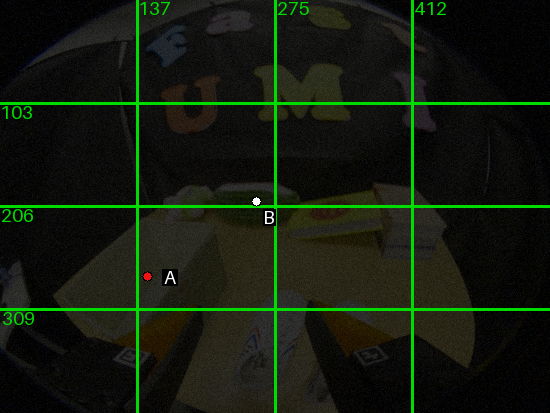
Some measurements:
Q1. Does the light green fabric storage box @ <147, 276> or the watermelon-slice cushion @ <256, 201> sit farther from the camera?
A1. The watermelon-slice cushion is the more distant one.

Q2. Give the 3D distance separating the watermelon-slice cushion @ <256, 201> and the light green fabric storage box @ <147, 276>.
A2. That's roughly 39.0 cm.

